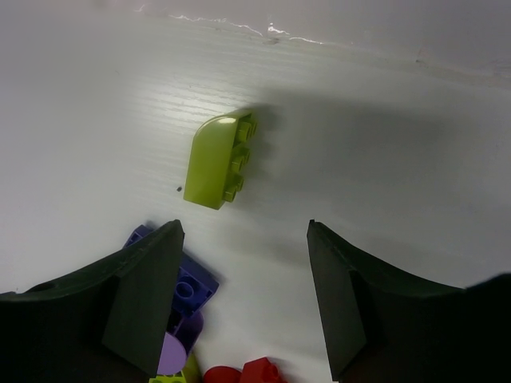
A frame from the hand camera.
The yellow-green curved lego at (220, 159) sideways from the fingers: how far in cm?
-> left by 1.1cm
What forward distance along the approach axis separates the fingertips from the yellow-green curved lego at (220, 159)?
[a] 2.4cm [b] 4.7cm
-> a
